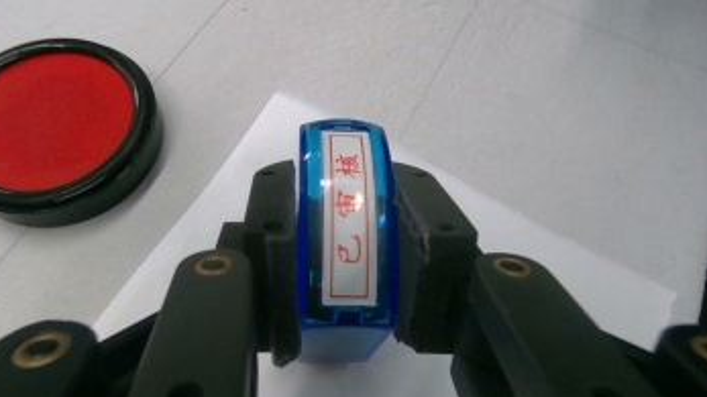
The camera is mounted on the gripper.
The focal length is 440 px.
The length of the blue plastic rectangular stamp at (347, 212) is what?
around 57 mm

How much jaw opening does the blue plastic rectangular stamp at (347, 212) require?
around 19 mm

